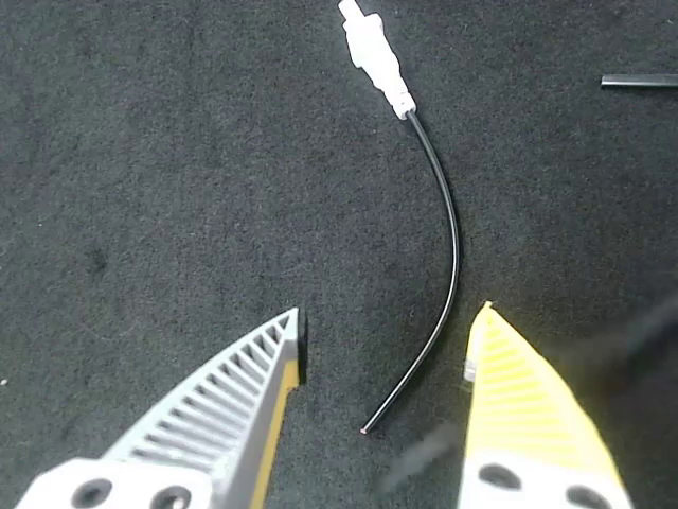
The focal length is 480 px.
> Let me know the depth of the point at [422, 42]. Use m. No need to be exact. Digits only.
0.20
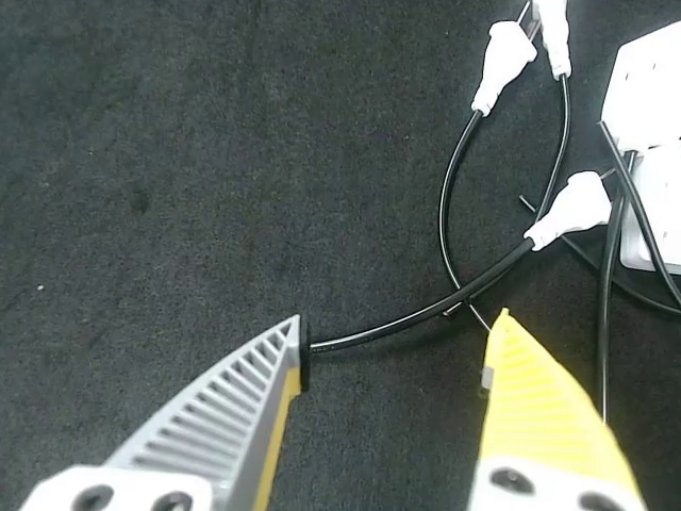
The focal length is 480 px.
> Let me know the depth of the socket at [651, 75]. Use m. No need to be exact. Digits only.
0.20
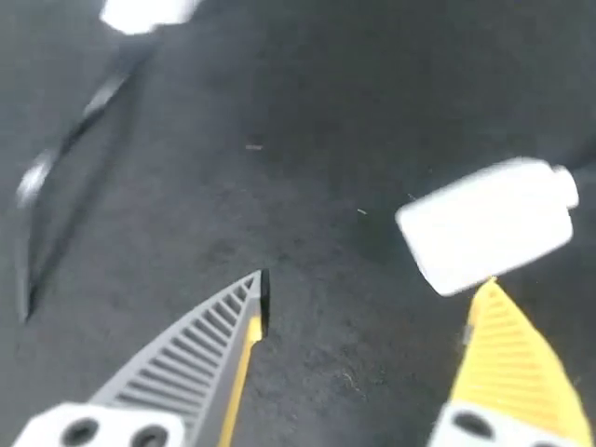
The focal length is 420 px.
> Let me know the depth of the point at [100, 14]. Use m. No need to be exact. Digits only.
0.15
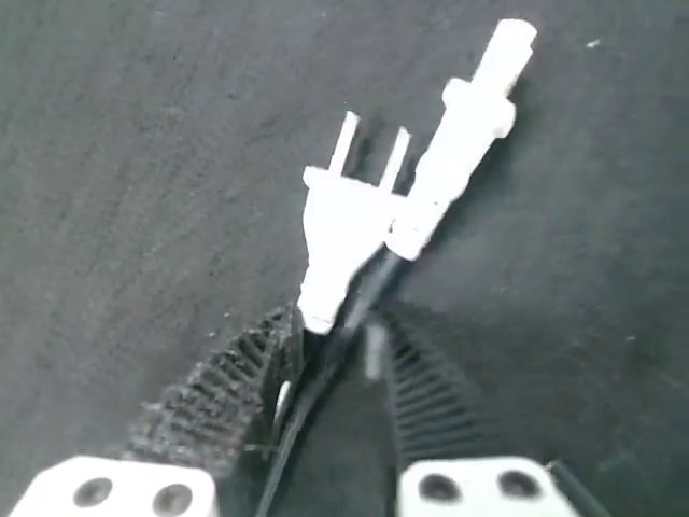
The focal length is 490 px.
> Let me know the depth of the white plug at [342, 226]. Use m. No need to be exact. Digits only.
0.11
